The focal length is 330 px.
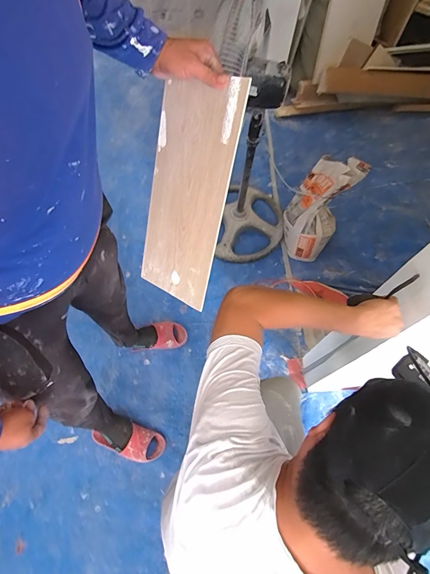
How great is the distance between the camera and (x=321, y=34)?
1865 millimetres

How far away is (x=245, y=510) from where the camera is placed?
45.5cm

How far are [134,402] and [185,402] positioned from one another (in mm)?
201

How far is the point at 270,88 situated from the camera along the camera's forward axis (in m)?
1.050

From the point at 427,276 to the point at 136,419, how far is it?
1.072 meters

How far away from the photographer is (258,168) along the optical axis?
1.923 meters

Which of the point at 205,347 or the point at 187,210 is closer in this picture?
the point at 187,210

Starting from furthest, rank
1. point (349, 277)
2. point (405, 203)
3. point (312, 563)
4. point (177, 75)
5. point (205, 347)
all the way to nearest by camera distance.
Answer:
point (405, 203) > point (349, 277) > point (205, 347) > point (177, 75) > point (312, 563)

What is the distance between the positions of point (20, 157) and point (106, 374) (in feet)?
3.937

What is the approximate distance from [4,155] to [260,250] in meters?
1.472

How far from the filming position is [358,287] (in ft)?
5.098

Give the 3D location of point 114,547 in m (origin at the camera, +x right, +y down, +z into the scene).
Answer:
(-0.330, 0.860, 1.081)

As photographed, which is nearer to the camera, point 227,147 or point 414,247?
point 227,147

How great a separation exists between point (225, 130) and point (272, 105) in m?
0.667

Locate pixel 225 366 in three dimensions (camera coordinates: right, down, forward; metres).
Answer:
(0.018, 0.140, 0.572)

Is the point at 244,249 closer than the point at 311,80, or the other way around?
the point at 244,249

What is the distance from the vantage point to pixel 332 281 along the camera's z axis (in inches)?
62.00

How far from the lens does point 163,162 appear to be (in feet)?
2.063

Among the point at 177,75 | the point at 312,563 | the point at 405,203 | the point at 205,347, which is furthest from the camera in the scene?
the point at 405,203

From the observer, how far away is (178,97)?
572 mm

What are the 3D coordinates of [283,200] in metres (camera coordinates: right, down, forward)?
(0.373, -0.465, 1.768)

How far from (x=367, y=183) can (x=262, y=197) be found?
656 mm

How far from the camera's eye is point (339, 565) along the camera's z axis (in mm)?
435
